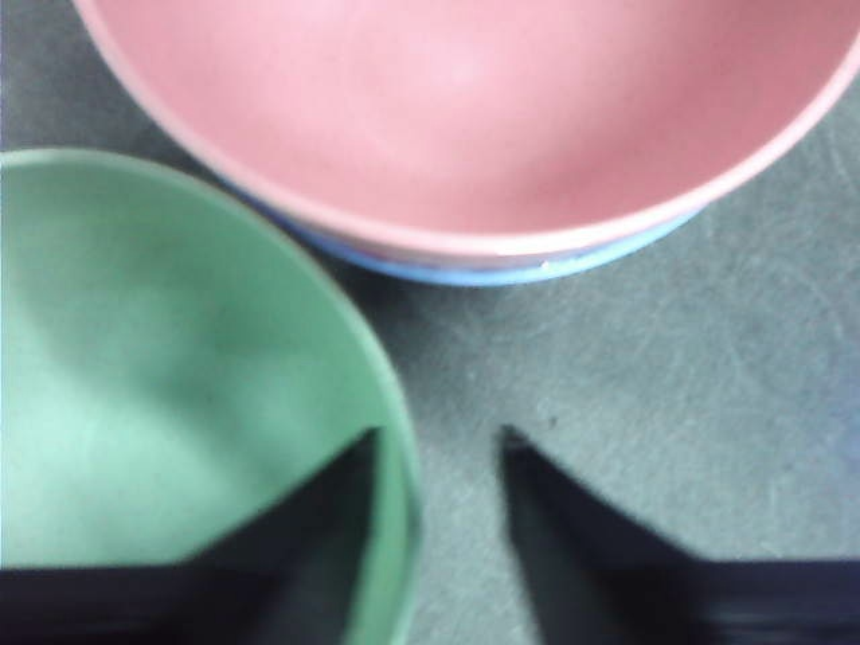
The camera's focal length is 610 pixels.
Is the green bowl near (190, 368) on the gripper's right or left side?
left

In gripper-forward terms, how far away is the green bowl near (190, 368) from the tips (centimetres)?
roughly 7.1 cm

